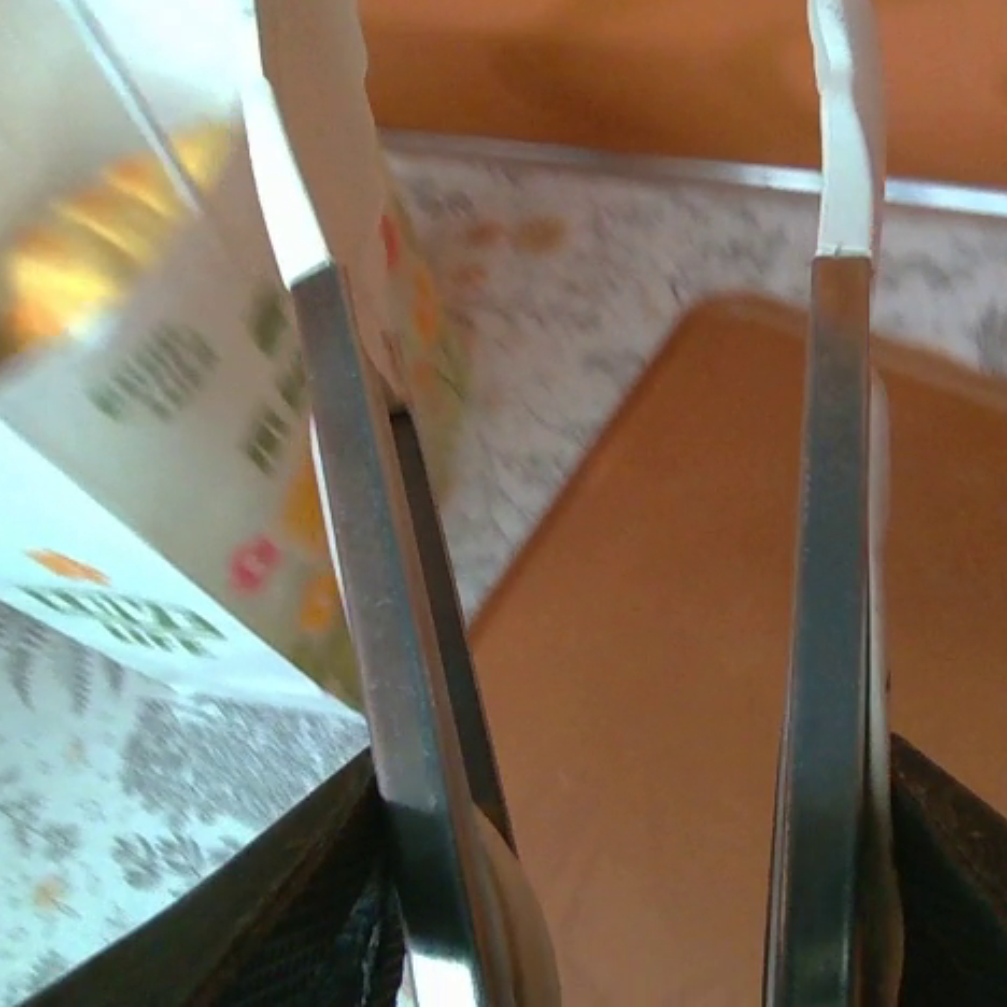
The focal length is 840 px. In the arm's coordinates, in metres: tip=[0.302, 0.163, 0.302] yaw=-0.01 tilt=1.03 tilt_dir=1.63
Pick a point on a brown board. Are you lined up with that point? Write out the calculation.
Brown board: at (633, 635)
Spot straight below the gripper: (710, 949)
Gap right in the picture ≈ -0.028 m
Gap up in the picture ≈ 0.137 m
Picture right, in the arm's axes = (cos(yaw), sin(yaw)) = (cos(-0.01), sin(-0.01)) = (1.000, -0.010)
Picture up, in the arm's axes = (-sin(yaw), cos(yaw)) = (0.010, 1.000)
Move = gap right × picture right + gap up × picture up = -0.028 × (1.000, -0.010) + 0.137 × (0.010, 1.000) = (-0.027, 0.137) m
Goal = tip + move = (0.302, 0.163) + (-0.027, 0.137) = (0.275, 0.300) m
Distance to move = √((-0.027)² + 0.137²) = 0.140 m
Lined up (within 0.02 m)? 0.140 ≥ 0.02, so no
